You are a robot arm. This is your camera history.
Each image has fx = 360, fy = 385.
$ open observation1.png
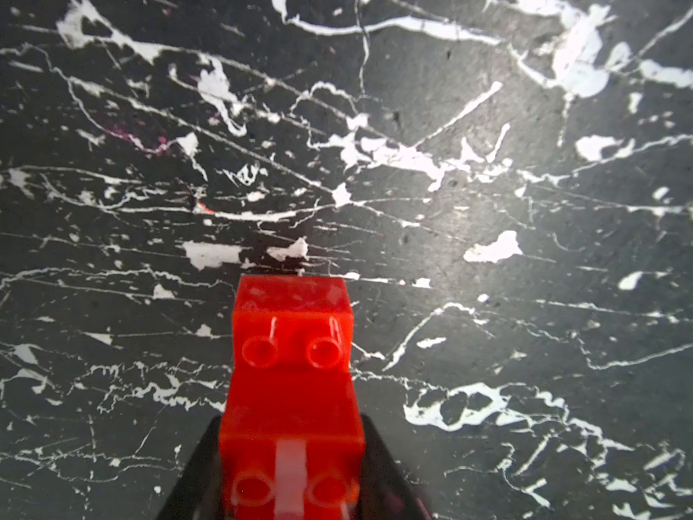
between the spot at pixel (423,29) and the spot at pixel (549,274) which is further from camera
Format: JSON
{"answer": "spot at pixel (549,274)"}
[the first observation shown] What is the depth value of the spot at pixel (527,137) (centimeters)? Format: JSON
{"answer_cm": 11.8}
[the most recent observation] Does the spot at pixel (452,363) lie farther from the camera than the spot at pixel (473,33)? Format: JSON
{"answer": true}
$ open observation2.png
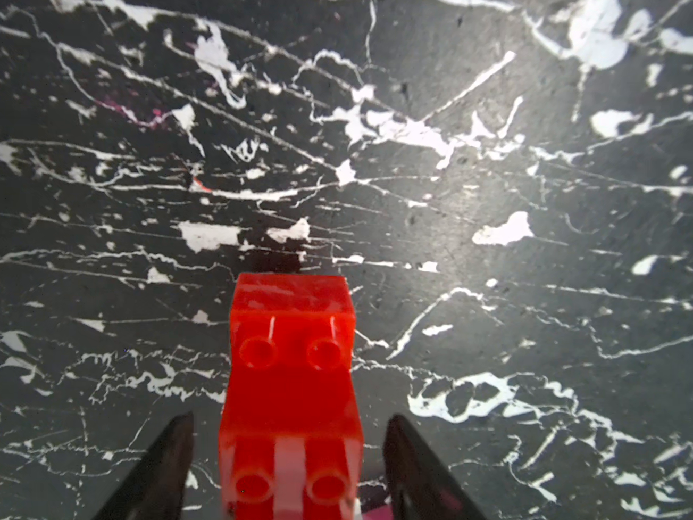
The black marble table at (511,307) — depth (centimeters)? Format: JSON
{"answer_cm": 14.8}
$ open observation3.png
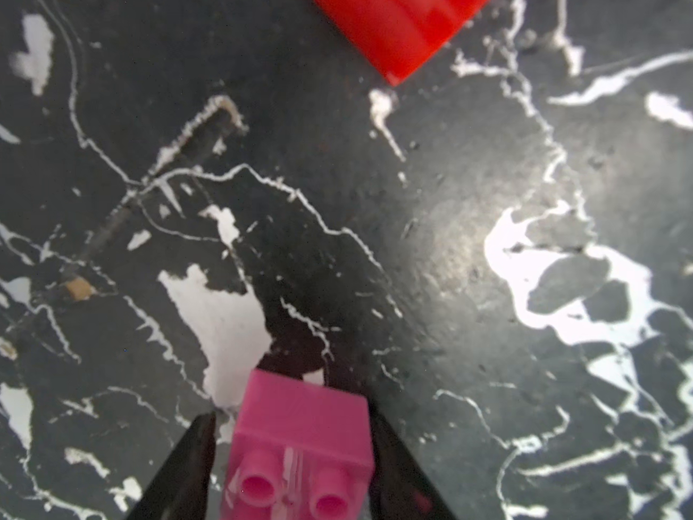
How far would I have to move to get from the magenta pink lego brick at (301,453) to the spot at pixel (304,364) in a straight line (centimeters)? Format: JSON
{"answer_cm": 2.1}
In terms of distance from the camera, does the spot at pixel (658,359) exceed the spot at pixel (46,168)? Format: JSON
{"answer": true}
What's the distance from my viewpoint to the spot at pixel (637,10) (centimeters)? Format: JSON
{"answer_cm": 6.9}
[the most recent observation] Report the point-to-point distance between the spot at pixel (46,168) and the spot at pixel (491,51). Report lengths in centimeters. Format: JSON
{"answer_cm": 9.9}
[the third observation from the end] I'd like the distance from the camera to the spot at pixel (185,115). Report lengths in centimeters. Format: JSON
{"answer_cm": 9.8}
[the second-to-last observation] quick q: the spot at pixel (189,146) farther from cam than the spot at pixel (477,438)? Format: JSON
{"answer": false}
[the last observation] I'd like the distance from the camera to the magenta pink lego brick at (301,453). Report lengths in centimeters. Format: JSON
{"answer_cm": 7.9}
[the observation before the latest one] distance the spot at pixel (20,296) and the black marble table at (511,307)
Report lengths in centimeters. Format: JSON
{"answer_cm": 18.3}
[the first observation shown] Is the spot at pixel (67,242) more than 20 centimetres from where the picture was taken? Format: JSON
{"answer": false}
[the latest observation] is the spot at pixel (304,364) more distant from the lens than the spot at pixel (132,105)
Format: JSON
{"answer": true}
